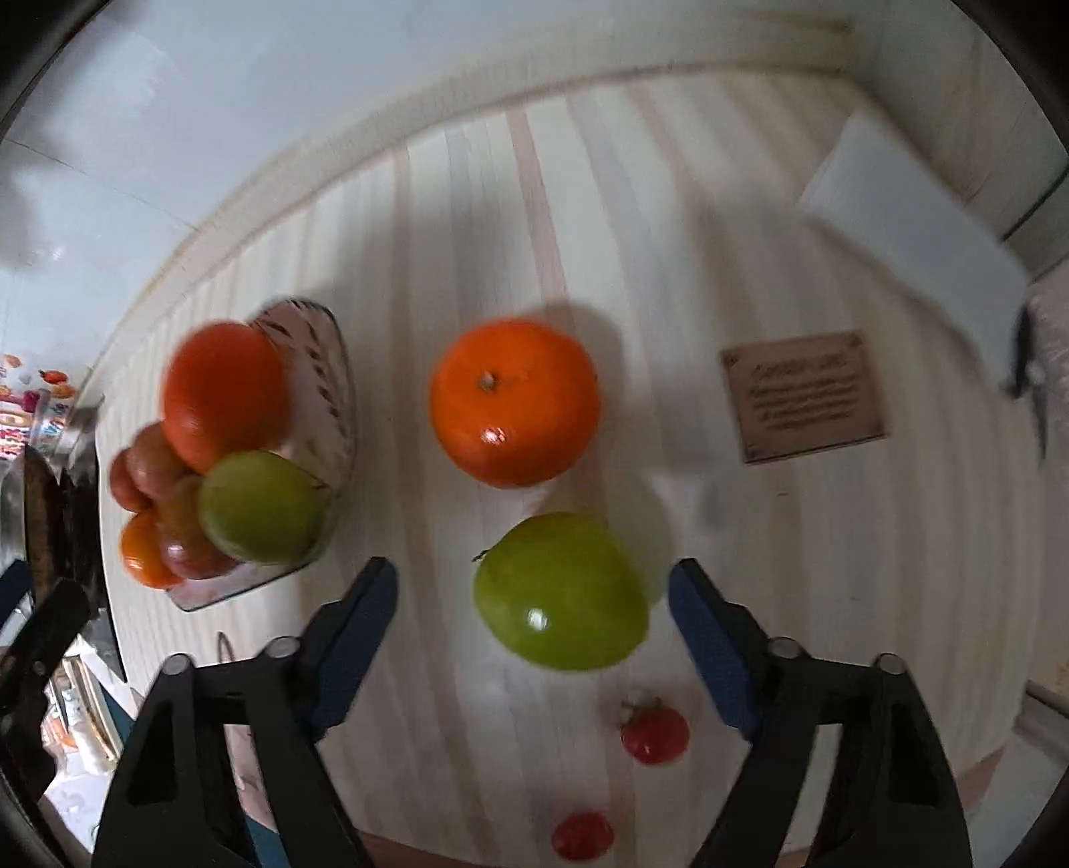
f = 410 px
In the real world, how wide is the small orange located at (514, 393) (cm)?
Answer:
roughly 6 cm
In this picture, how far from the camera is the small orange located at (514, 393) (cm)?
Answer:
Roughly 13 cm.
Q: distance between the brown card located at (803, 393) and the small orange located at (514, 393) (cm)?
Answer:
About 12 cm apart.
What depth would a depth sensor at the camera report for the plate located at (302, 330) (cm)?
Answer:
Its depth is about 20 cm.
